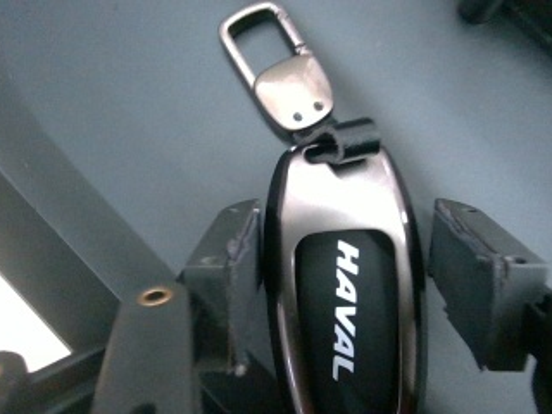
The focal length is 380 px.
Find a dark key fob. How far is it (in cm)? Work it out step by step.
Position in the image: (344, 278)
Edges: (266, 280), (423, 280)
Size in pixels = 423 − 266 = 157 px
Physical size ≈ 3.7 cm
Depth = focal length × physical size / size in pixels = 380 × 3.7 / 157 = 9.0 cm
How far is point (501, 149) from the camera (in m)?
0.115
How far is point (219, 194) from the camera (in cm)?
11.4
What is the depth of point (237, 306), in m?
0.072
